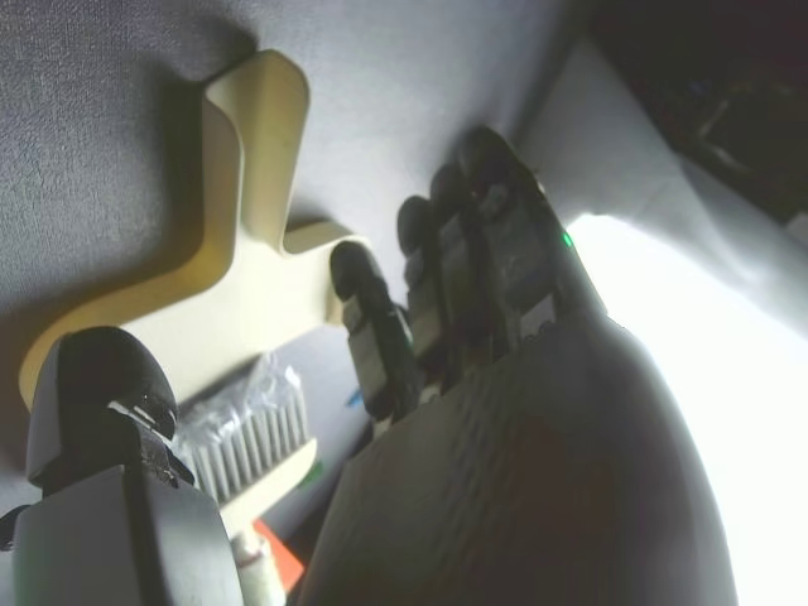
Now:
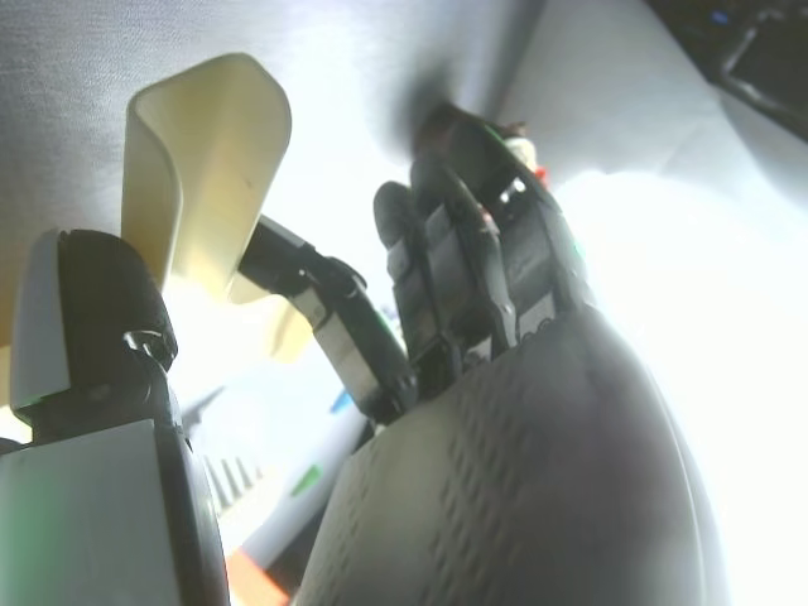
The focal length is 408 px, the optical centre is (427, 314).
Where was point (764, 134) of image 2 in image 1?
[713, 193]
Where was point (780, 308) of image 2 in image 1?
[728, 331]
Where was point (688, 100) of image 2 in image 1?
[658, 164]
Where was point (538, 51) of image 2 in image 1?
[545, 117]
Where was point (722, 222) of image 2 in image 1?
[682, 259]
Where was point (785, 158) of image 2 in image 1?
[729, 212]
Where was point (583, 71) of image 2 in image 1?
[580, 136]
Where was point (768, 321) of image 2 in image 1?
[718, 341]
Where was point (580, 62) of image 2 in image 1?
[577, 129]
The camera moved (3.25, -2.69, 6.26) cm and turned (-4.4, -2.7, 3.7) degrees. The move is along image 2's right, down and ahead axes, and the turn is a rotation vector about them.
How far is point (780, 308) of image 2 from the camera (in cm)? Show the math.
Same point in image 1: (728, 331)
Lens distortion: small
Without the rotation = (728, 331) rotated by (4.4, 2.7, -3.7) degrees = (759, 279)
Disparity in y = 279 - 308 = -29 px
Pixels from centre = 279 - 314 = -35 px
Depth = (focal length × move down - pixels from centre × move ahead) / disparity = (408 × (-2.69) - (-35) × 6.26) / (-29) = (-1097.52 - (-219.1)) / (-29) = -878.42 / (-29) = 30.3 cm
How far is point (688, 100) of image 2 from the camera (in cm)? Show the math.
Same point in image 1: (658, 164)
Lens distortion: small
Without the rotation = (658, 164) rotated by (4.4, 2.7, -3.7) degrees = (681, 106)
Disparity in x = 681 - 688 = -7 px, too small to triangulate
Depth ≈ 24.4 cm
